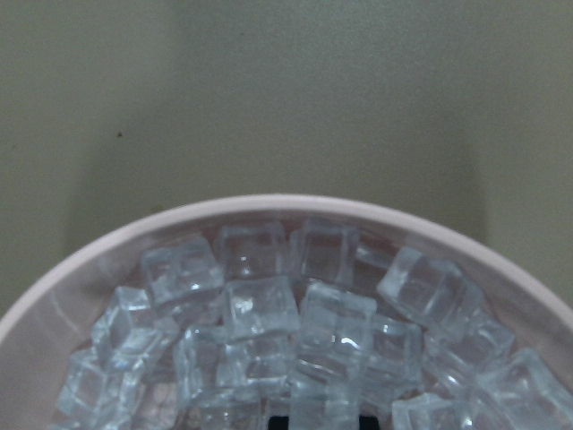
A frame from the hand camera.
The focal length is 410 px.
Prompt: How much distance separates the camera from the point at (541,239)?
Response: 7.7 in

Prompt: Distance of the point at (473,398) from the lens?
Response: 5.5 in

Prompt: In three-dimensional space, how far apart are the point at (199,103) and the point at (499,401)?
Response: 6.7 in

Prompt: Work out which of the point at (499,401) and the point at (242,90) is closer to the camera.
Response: the point at (499,401)

